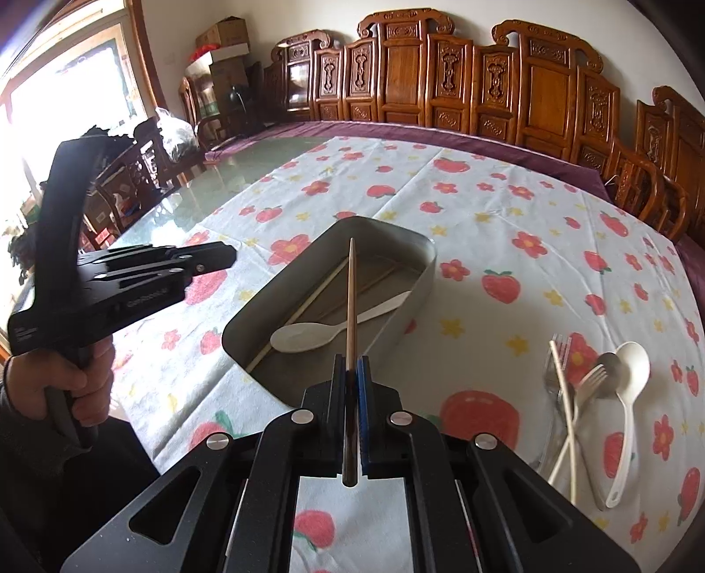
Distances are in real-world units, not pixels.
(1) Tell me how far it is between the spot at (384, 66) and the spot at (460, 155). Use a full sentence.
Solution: Going straight from the spot at (384, 66) to the spot at (460, 155) covers 96.0 centimeters.
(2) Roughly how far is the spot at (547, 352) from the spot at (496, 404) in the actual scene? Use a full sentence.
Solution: The 3D distance between the spot at (547, 352) and the spot at (496, 404) comes to 8.3 centimeters.
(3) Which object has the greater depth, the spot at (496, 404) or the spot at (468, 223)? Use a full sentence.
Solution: In this photo, of the spot at (496, 404) and the spot at (468, 223), the more distant one is the spot at (468, 223).
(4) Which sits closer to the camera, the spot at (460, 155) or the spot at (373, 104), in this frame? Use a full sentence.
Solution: Between the spot at (460, 155) and the spot at (373, 104), the one more in the foreground is the spot at (460, 155).
